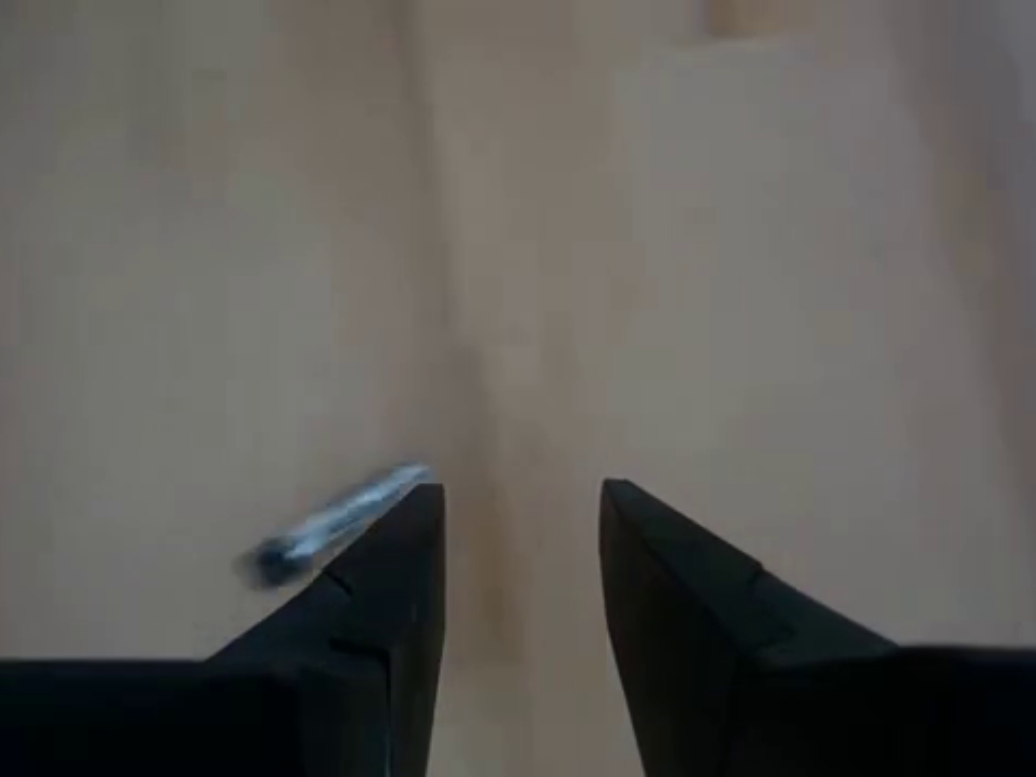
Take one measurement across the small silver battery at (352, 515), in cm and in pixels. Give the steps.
Physical span ≈ 4.7 cm
Edge pixels: (252, 577), (429, 468)
Span in pixels = √((429 − 252)² + (577 − 468)²) = 208 px
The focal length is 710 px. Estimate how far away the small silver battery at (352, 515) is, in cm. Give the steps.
Distance from the camera = focal length × physical span / span in pixels = 710 × 4.7 / 208 = 16.0 cm
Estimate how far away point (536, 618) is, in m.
0.152
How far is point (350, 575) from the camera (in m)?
0.075
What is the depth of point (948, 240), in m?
0.157
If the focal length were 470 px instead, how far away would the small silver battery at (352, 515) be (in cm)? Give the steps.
Distance from the camera = focal length × physical span / span in pixels = 470 × 4.7 / 208 = 10.6 cm
